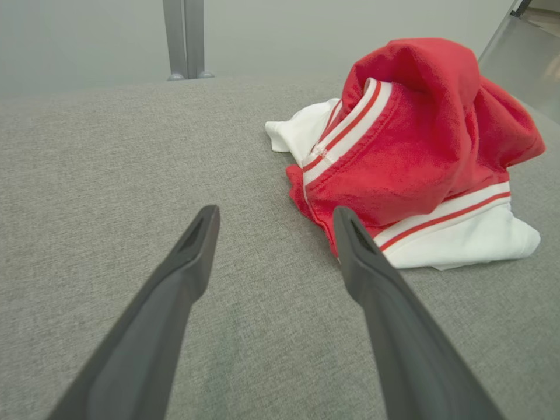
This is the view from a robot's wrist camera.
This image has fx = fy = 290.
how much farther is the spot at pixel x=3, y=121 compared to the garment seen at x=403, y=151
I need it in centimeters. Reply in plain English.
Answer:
Around 6.2 centimeters deeper.
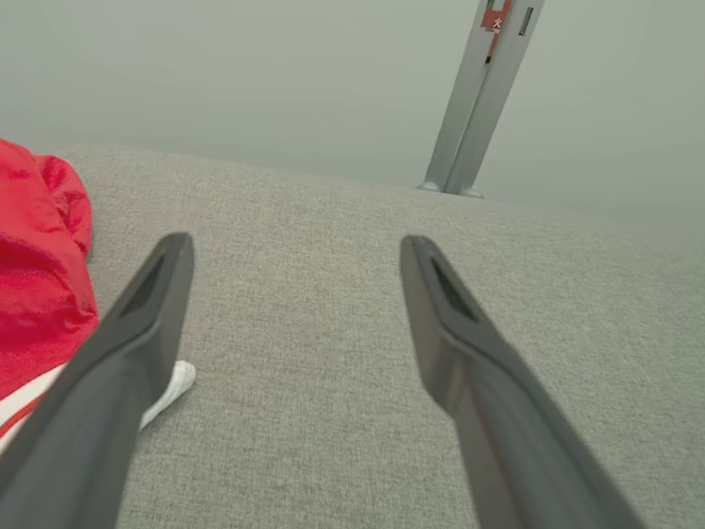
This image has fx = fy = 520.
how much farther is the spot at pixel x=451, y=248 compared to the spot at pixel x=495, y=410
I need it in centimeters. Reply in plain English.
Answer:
Around 31.2 centimeters deeper.
